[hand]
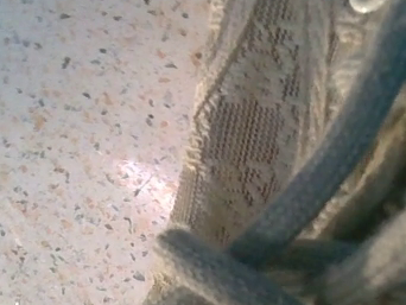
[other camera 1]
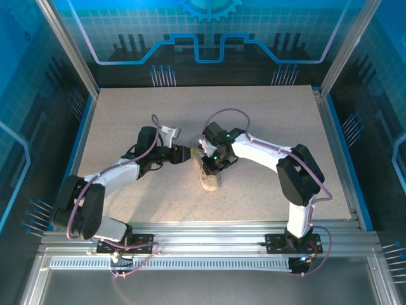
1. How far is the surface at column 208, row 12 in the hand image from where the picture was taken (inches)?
5.4 in.
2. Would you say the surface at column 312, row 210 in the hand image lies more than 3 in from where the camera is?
No.
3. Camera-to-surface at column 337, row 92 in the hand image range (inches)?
2.9 in.
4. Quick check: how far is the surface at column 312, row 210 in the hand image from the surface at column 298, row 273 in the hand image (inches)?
0.4 in.
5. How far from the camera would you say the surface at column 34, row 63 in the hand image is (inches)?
6.4 in.
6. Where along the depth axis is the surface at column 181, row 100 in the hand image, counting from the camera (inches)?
5.7 in.
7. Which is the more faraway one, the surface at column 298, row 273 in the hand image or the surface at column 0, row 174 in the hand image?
The surface at column 0, row 174 in the hand image.
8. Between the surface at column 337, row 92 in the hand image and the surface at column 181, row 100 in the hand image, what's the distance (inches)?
3.0 in.
